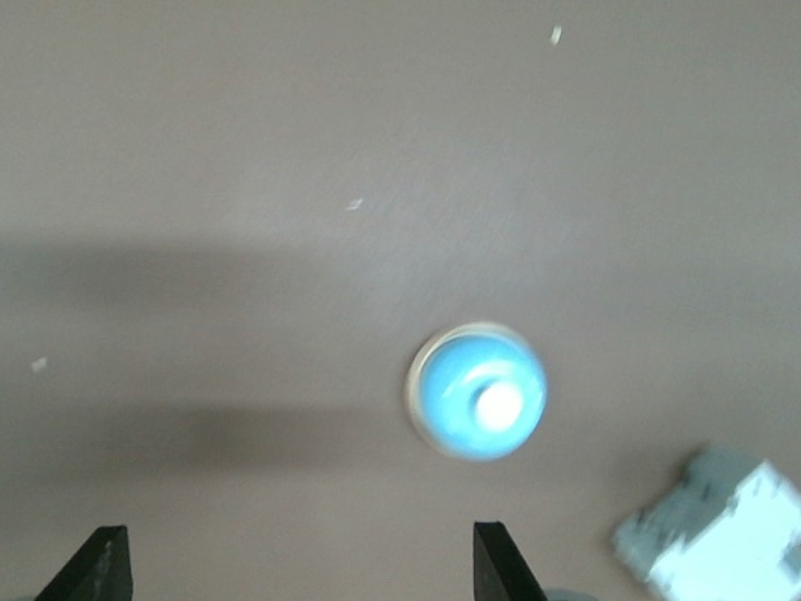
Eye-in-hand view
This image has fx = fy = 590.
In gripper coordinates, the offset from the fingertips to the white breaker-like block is 0.193 m to the right, 0.060 m down and 0.106 m forward.
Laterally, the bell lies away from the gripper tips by 0.073 m to the right.
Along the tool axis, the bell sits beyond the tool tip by 0.094 m.
